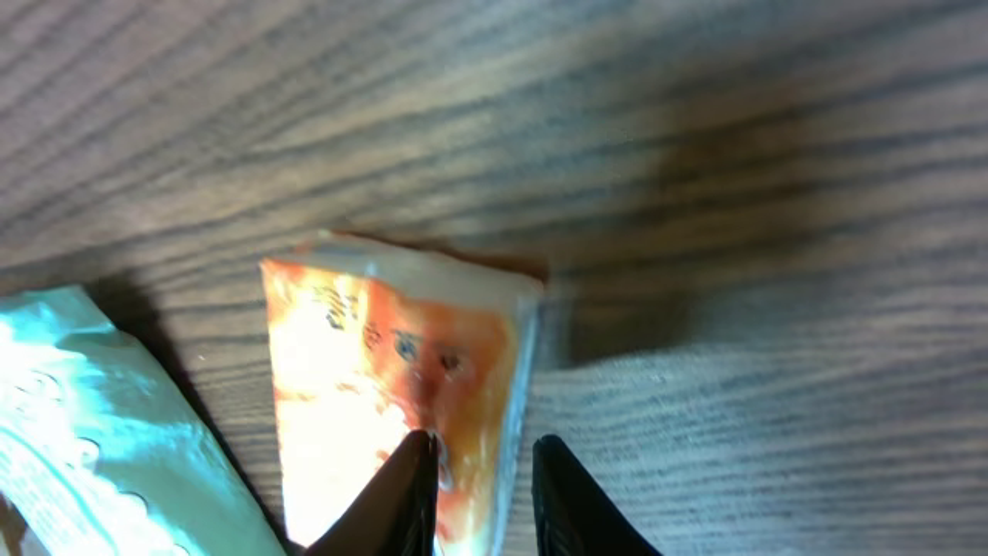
Input: What is the lateral distance, with direction, from the gripper tips to the packet seen at (403, 325)?
Output: Left: 0.016m
Input: Please estimate how far the packet seen at (403, 325) lies ahead of the gripper tips along its pointing axis.
Output: 0.010m
Input: To point my fingers straight at the packet seen at (403, 325), up or down in my image?
Output: Up
